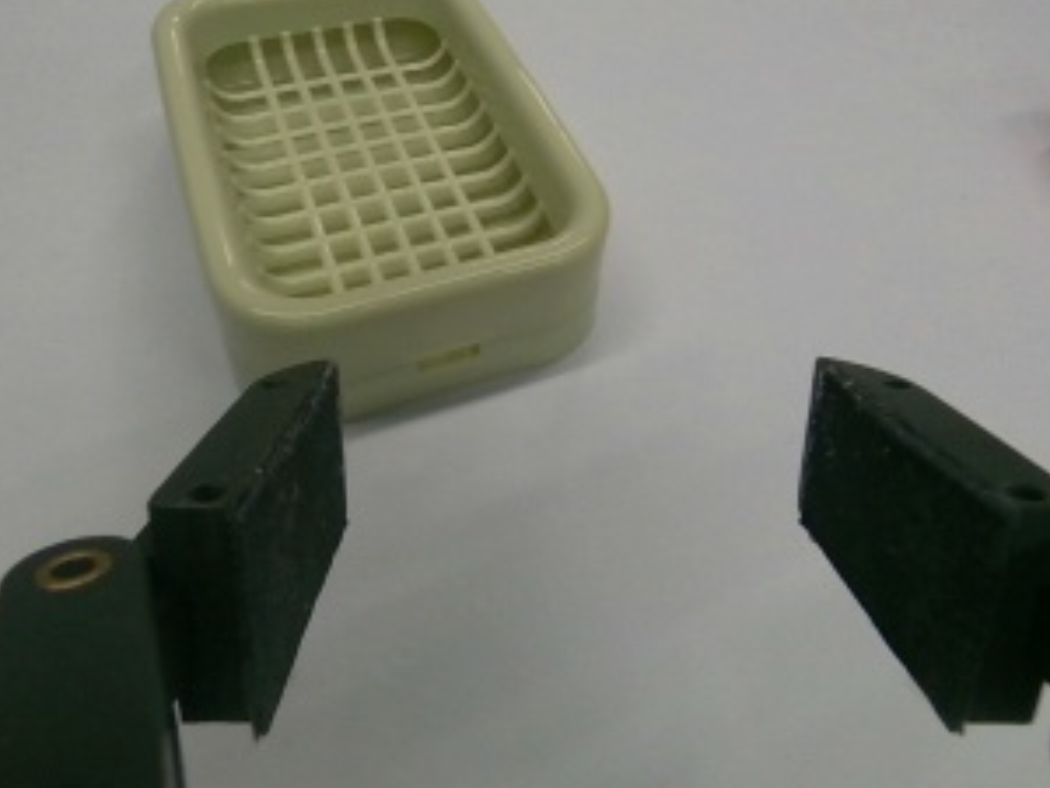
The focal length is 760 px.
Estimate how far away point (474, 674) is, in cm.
13.5
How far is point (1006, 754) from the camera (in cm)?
13.2
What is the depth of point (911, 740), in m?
0.13
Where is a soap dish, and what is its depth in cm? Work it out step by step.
Position in the image: (397, 201)
Endpoints: (196, 227), (559, 121)
Apparent size = √((559 − 196)² + (227 − 121)²) = 378 px
Actual size ≈ 8.3 cm
Distance = focal length × actual size / apparent size = 760 × 8.3 / 378 = 16.7 cm
